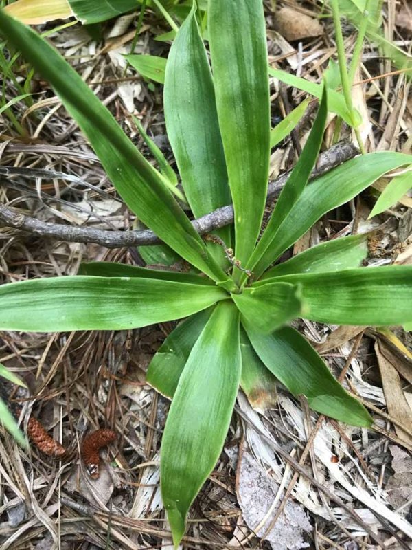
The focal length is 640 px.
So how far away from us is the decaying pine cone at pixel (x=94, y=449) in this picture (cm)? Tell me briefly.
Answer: Its depth is about 31.0 cm.
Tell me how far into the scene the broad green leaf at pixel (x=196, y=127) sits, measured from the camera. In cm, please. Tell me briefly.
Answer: Roughly 29.8 cm.
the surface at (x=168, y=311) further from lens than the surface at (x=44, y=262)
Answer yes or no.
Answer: No
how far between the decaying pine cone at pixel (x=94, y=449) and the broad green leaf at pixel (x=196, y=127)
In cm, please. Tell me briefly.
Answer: 16.3 cm or so.
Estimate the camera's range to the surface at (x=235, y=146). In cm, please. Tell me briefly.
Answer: Close to 28.4 cm.
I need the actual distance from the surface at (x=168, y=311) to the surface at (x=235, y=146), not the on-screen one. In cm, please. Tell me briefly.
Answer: About 7.9 cm apart.
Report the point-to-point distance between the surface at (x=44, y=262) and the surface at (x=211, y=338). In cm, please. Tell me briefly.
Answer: That's roughly 10.7 cm.
